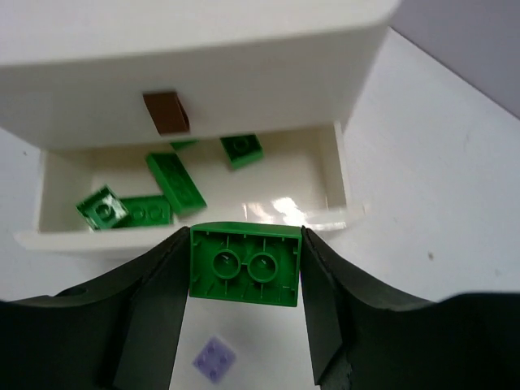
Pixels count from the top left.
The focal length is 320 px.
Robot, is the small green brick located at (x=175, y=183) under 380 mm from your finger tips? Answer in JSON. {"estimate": true}
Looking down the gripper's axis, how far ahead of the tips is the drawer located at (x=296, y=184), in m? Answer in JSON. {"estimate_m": 0.121}
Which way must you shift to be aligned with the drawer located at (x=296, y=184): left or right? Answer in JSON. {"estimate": "right"}
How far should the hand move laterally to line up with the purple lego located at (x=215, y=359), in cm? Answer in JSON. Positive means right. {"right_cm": -3.9}
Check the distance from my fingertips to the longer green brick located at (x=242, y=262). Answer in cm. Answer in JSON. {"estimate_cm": 2.0}
